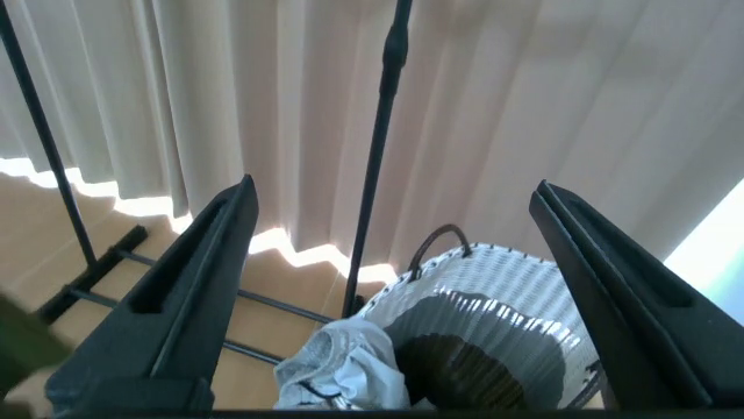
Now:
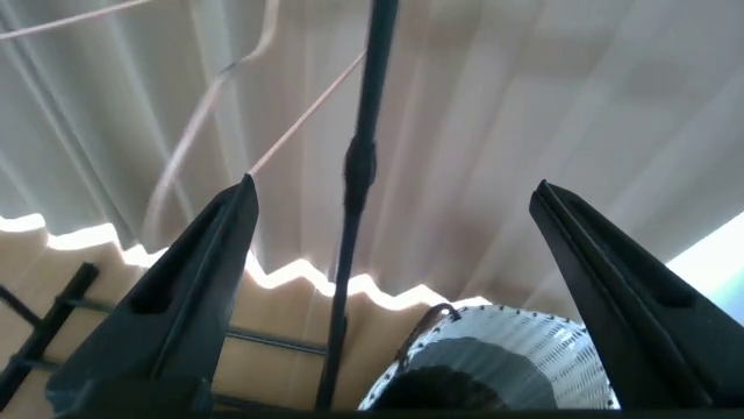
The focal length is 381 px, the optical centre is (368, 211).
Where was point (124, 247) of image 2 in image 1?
[176, 215]
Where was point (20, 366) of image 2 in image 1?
[69, 293]
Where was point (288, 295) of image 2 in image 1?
[313, 274]
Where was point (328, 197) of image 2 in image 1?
[358, 178]
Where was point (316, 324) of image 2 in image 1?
[334, 301]
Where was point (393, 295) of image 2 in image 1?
hidden
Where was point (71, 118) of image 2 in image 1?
[165, 85]
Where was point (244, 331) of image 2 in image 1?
[266, 297]
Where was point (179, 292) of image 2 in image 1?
on the gripper
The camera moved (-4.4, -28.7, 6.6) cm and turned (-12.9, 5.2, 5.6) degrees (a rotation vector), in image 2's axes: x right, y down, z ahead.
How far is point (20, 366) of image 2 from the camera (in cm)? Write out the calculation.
Same point in image 1: (69, 293)
Lens distortion: small
With the camera's turn undone = (69, 293) rotated by (12.9, -5.2, -5.6) degrees = (26, 241)
Disparity in y = 241 - 366 = -125 px
Pixels from centre = 241 - 211 = 30 px
Depth = (focal length · move down - pixels from centre · move ahead) / disparity = (381 · (-28.7) - 30 · 6.6) / (-125) = (-10934.7 - 198) / (-125) = -11132.7 / (-125) = 89.1 cm
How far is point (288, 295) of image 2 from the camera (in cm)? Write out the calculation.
Same point in image 1: (313, 274)
Lens distortion: small
With the camera's turn undone = (313, 274) rotated by (12.9, -5.2, -5.6) degrees = (280, 195)
Disparity in y = 195 - 295 = -100 px
Pixels from centre = 195 - 211 = -16 px
Depth = (focal length · move down - pixels from centre · move ahead) / disparity = (381 · (-28.7) - (-16) · 6.6) / (-100) = (-10934.7 - (-105.6)) / (-100) = -10829.1 / (-100) = 108.3 cm
